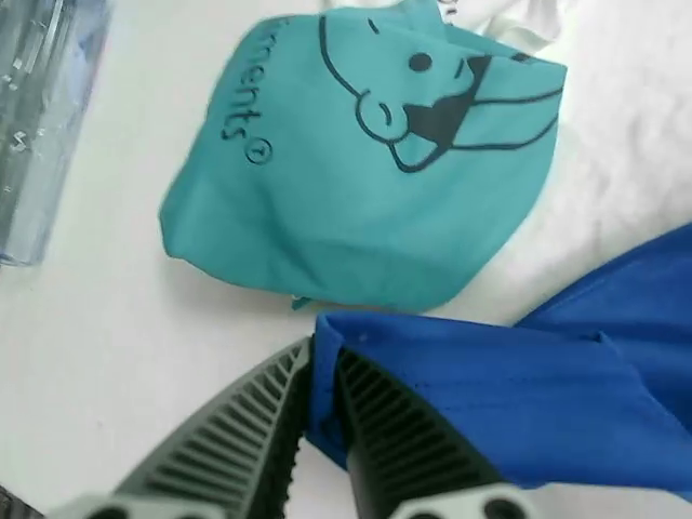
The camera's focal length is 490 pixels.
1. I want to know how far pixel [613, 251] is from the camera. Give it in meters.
approx. 0.211 m
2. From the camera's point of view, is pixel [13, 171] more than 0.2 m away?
yes
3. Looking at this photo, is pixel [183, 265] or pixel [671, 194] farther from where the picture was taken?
pixel [183, 265]
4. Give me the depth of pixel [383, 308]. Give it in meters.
approx. 0.246 m
